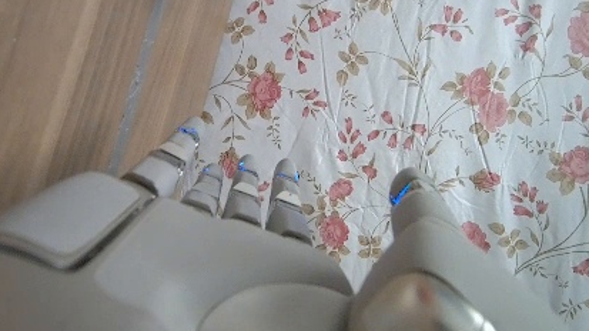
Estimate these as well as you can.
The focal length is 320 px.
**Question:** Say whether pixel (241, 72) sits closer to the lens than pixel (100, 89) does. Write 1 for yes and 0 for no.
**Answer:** 0

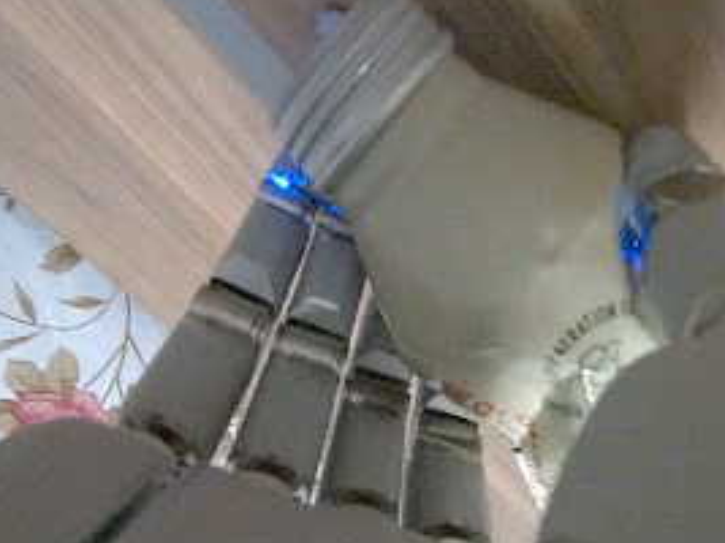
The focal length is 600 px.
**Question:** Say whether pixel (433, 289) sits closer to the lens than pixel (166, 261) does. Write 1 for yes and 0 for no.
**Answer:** 1

